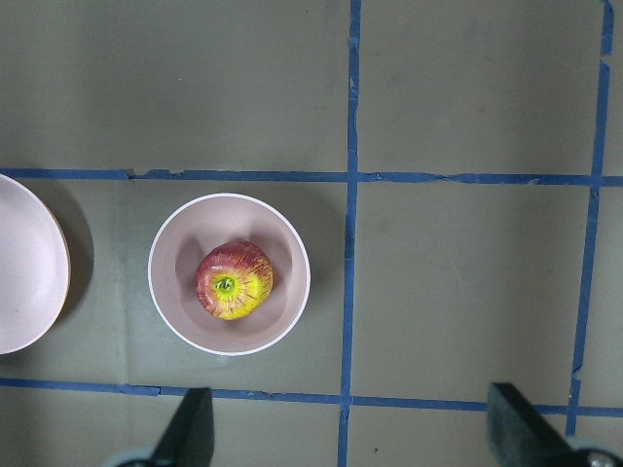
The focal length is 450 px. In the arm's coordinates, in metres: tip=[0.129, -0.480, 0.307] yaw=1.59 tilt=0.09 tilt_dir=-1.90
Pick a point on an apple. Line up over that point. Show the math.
Apple: pixel (235, 274)
Going straight down, the gripper lands at: (351, 270)
Error right in the picture ≈ -0.103 m
Error up in the picture ≈ 0.008 m
Picture right, in the arm's axes = (cos(yaw), sin(yaw)) = (cos(1.59), sin(1.59)) = (-0.019, 1.000)
Picture up, in the arm's axes = (-sin(yaw), cos(yaw)) = (-1.000, -0.019)
Move = error right · picture right + error up · picture up = -0.103 · (-0.019, 1.000) + 0.008 · (-1.000, -0.019) = (-0.006, -0.103) m
Target = tip + move = (0.129, -0.480) + (-0.006, -0.103) = (0.123, -0.583) m
Distance to move = √((-0.006)² + (-0.103)²) = 0.103 m
Lined up before moving (within 0.02 m)? 0.103 ≥ 0.02, so no
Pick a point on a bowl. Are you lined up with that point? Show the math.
Bowl: pixel (210, 221)
Going straight down, the gripper lands at: (351, 270)
Error right in the picture ≈ -0.143 m
Error up in the picture ≈ 0.054 m
Picture right, in the arm's axes = (cos(yaw), sin(yaw)) = (cos(1.59), sin(1.59)) = (-0.019, 1.000)
Picture up, in the arm's axes = (-sin(yaw), cos(yaw)) = (-1.000, -0.019)
Move = error right · picture right + error up · picture up = -0.143 · (-0.019, 1.000) + 0.054 · (-1.000, -0.019) = (-0.051, -0.144) m
Target = tip + move = (0.129, -0.480) + (-0.051, -0.144) = (0.078, -0.624) m
Distance to move = √((-0.051)² + (-0.144)²) = 0.153 m
Lined up (within 0.02 m)? 0.153 ≥ 0.02, so no
